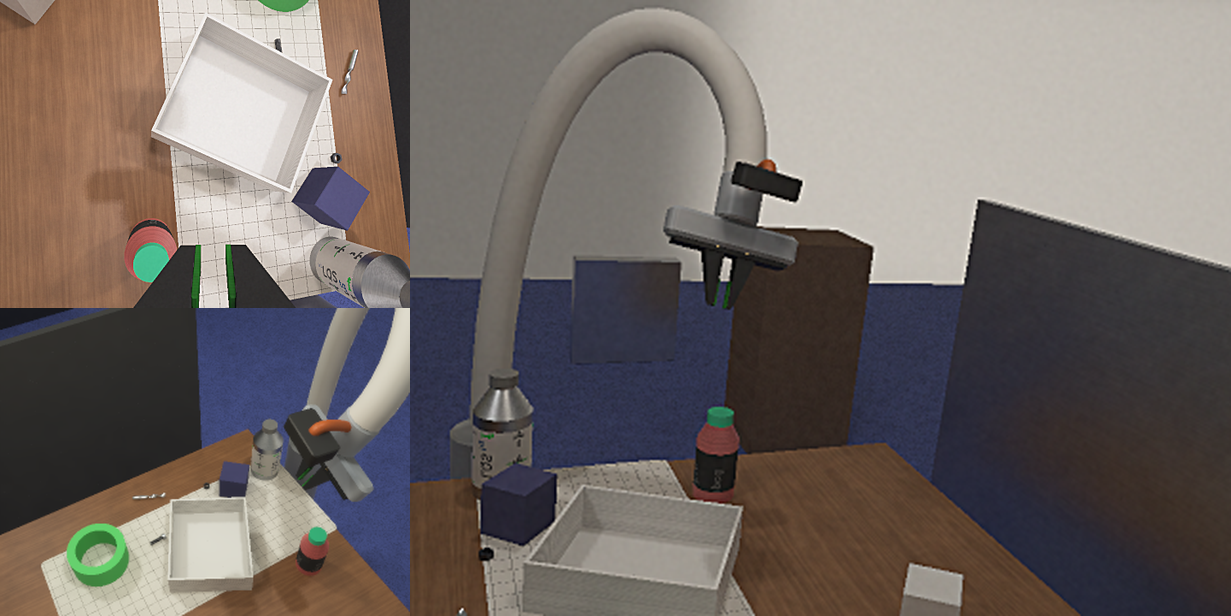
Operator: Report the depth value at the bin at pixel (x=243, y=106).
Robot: 39.0 cm
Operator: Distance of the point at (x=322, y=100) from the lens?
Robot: 36.0 cm
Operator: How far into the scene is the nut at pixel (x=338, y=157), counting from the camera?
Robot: 41.0 cm
